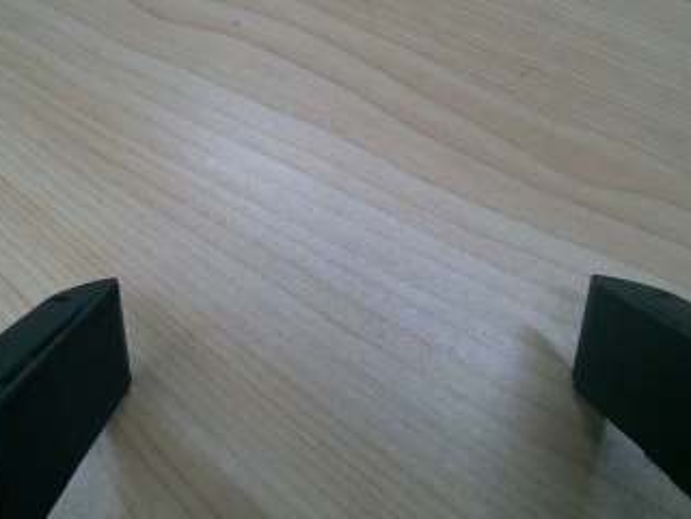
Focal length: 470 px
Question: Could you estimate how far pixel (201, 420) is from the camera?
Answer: 9.0cm

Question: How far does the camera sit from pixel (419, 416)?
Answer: 9.4cm

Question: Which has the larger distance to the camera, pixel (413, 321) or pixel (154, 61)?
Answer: Pixel (154, 61)

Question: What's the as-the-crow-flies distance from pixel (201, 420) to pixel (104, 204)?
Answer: 5.9cm

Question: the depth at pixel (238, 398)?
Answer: 9.2cm

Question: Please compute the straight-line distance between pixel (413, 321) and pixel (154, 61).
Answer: 10.6cm

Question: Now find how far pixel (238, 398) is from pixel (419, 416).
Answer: 3.6cm

